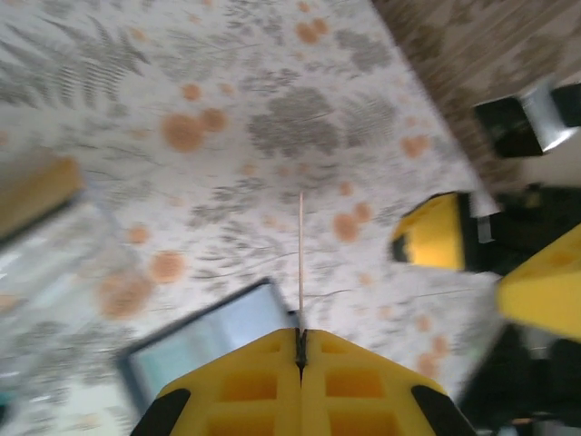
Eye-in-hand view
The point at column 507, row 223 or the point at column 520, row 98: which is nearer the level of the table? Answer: point at column 507, row 223
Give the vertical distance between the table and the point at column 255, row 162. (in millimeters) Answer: 0
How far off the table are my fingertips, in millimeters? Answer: 241
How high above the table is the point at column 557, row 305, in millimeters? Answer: 256
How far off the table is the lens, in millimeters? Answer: 326
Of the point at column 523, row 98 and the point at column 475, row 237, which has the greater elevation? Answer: point at column 523, row 98
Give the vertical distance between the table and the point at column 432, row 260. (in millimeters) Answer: 164
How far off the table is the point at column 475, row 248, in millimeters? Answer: 178
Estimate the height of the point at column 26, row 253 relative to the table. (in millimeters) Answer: 0
